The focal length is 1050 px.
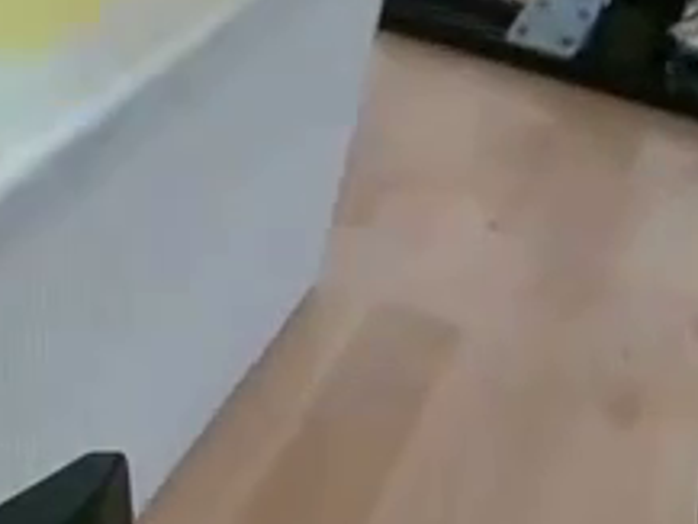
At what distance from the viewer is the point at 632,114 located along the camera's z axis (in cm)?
73.6

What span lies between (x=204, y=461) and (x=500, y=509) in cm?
13.2

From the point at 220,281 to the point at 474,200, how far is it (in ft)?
0.877

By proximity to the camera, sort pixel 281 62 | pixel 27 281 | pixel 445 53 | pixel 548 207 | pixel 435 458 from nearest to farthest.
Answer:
pixel 27 281
pixel 281 62
pixel 435 458
pixel 548 207
pixel 445 53

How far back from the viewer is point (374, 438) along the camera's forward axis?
1.577 feet

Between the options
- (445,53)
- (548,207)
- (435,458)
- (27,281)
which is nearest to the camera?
(27,281)

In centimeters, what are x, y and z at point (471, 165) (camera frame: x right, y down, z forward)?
(7.7, -6.1, 66.7)

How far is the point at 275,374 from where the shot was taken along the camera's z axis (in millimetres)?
505

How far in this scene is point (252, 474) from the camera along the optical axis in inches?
17.95

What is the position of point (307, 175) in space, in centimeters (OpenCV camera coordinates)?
(-1.9, -3.8, 45.9)

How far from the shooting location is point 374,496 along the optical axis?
1.489 ft

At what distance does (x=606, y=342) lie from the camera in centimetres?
54.8

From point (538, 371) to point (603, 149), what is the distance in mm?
226

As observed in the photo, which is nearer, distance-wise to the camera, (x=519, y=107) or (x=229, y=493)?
(x=229, y=493)

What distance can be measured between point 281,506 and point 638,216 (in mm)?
314

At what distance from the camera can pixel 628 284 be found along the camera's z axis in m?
0.589

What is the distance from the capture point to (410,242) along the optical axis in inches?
23.52

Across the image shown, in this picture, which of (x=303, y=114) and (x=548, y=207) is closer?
(x=303, y=114)

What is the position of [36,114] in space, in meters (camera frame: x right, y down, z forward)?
(-0.121, -0.057, 0.403)

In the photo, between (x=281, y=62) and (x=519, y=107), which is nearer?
(x=281, y=62)

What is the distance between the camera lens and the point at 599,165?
68.3 centimetres

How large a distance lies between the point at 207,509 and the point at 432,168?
0.296 metres
